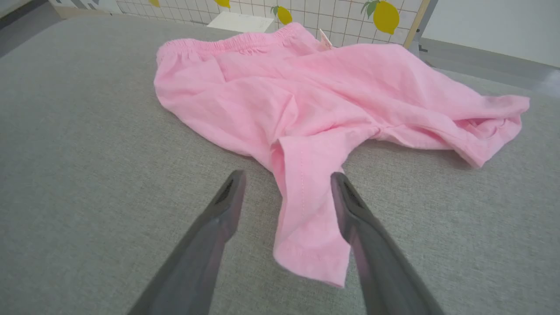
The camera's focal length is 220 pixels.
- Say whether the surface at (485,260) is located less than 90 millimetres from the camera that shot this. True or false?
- False.
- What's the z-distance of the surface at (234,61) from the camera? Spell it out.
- Two hundred thirty-five millimetres.
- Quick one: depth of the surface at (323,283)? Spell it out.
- One hundred fifty millimetres.
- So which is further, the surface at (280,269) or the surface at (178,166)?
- The surface at (178,166).
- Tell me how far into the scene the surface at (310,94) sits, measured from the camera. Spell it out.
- One hundred ninety-two millimetres.
